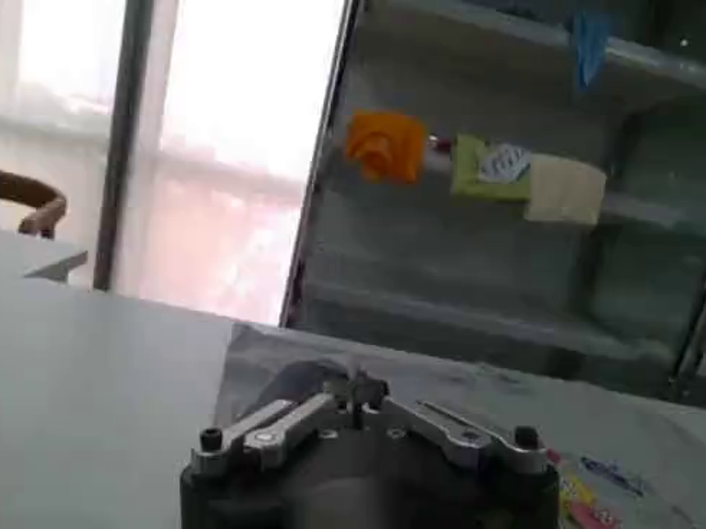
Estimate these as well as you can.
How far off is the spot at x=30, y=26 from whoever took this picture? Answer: ~1551 millimeters
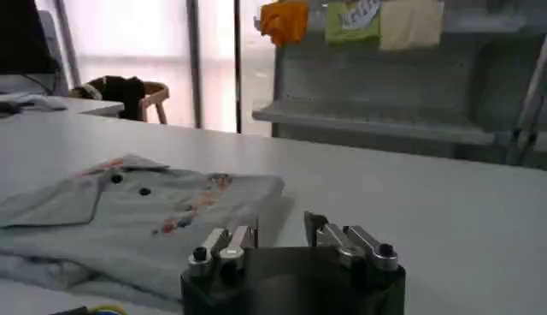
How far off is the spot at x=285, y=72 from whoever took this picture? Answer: ~1506 millimeters
